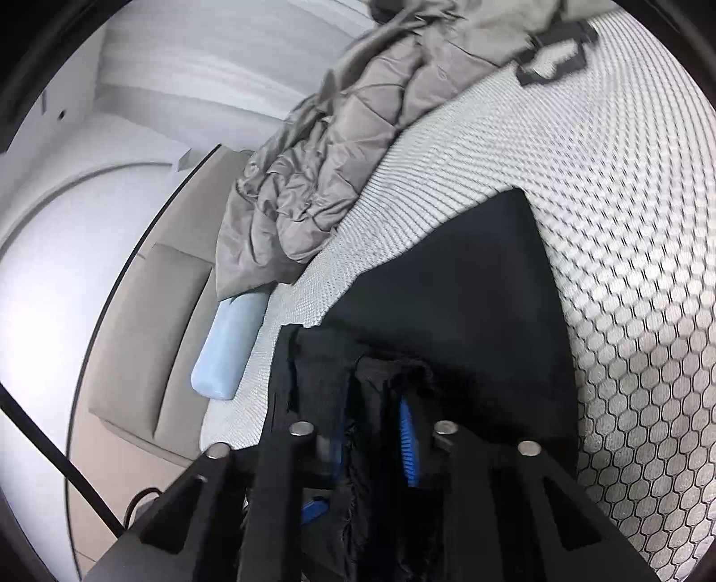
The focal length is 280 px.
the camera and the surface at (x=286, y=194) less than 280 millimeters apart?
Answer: no
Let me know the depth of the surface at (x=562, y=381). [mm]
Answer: about 98 millimeters
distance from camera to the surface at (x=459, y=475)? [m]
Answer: about 0.058 meters
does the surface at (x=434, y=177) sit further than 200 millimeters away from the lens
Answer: yes
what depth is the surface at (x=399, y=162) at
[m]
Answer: about 0.410 meters
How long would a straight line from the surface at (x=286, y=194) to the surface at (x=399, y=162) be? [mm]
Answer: about 365 millimeters
